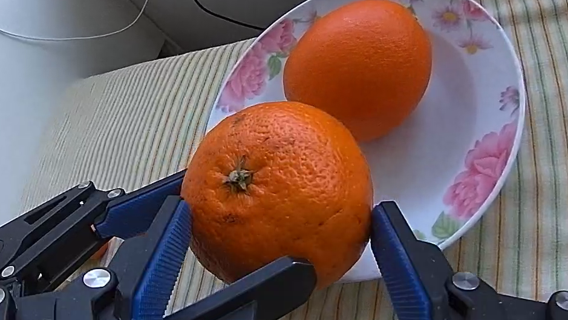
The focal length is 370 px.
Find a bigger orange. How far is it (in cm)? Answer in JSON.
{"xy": [279, 181], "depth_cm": 10.9}
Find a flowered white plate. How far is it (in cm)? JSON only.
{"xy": [447, 162], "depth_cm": 16.1}
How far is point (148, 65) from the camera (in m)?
0.384
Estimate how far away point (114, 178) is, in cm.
31.7
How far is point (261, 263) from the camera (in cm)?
10.6
